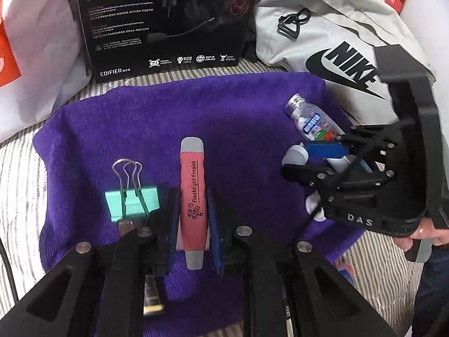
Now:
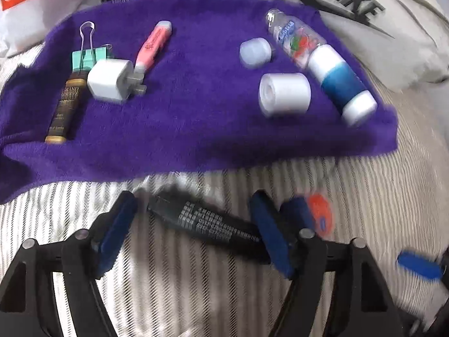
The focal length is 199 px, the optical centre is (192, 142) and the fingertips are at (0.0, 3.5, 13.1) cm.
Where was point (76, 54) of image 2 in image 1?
[112, 197]
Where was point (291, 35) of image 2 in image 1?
[316, 129]
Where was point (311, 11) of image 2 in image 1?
[320, 83]
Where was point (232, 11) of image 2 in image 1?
[252, 94]
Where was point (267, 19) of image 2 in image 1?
[291, 107]
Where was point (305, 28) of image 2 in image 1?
[328, 121]
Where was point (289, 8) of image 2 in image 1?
[305, 88]
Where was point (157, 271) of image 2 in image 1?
out of view
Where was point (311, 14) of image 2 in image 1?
[320, 87]
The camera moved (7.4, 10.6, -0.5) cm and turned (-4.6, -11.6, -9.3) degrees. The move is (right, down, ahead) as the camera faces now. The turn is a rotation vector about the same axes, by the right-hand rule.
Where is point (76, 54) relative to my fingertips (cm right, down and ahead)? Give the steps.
Same point in image 1: (112, 197)
Lens distortion: too large to triangulate
Estimated depth: about 15.8 cm
Right of the camera: about -11.5 cm
Down from the camera: about -8.7 cm
From the fingertips = (right, down, depth) - fingertips = (-11.5, -8.7, 15.8) - (0.0, 3.5, 13.1) = (-11.5, -12.2, 2.7) cm
Between the fingers? no
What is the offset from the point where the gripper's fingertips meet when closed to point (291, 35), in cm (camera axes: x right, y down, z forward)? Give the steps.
Same point in image 1: (316, 129)
Lens distortion: too large to triangulate
Estimated depth: about 16.3 cm
Right of the camera: about 10.1 cm
Down from the camera: about -11.0 cm
From the fingertips = (right, down, depth) - fingertips = (10.1, -11.0, 16.3) - (0.0, 3.5, 13.1) = (10.1, -14.5, 3.2) cm
Between the fingers? no
